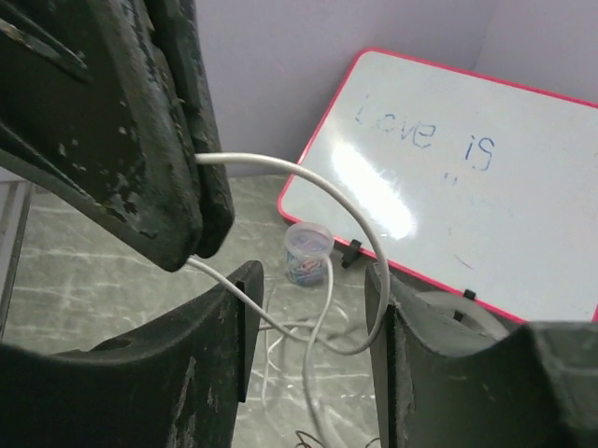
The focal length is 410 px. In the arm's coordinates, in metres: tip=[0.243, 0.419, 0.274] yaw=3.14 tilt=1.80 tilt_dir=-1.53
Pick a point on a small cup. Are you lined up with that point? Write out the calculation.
Small cup: pixel (308, 237)
Going straight down, the gripper lands: below the image
Gap right in the image ≈ 0.019 m
Gap up in the image ≈ 0.276 m
Image right, in the arm's axes = (cos(yaw), sin(yaw)) = (cos(3.14), sin(3.14)) = (-1.000, 0.002)
Image up, in the arm's axes = (-sin(yaw), cos(yaw)) = (-0.002, -1.000)
Move = gap right × image right + gap up × image up = 0.019 × (-1.000, 0.002) + 0.276 × (-0.002, -1.000) = (-0.020, -0.276) m
New position = tip + move = (0.243, 0.419) + (-0.020, -0.276) = (0.223, 0.143) m
Distance to move = √((-0.020)² + (-0.276)²) = 0.277 m
Lined up (within 0.02 m)? 0.277 ≥ 0.02, so no
